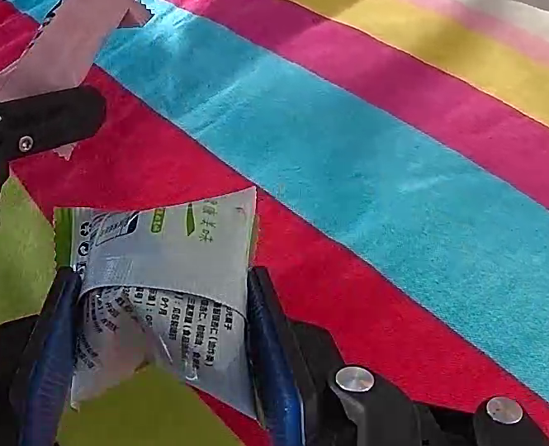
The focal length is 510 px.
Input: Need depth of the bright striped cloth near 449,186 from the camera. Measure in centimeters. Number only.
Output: 18.4
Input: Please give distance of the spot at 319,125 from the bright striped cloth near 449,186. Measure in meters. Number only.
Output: 0.059
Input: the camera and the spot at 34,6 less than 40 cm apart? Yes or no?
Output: Yes
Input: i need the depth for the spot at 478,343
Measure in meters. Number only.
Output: 0.147
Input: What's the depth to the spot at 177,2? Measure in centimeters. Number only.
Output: 27.6
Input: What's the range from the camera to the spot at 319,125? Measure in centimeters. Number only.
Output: 20.6
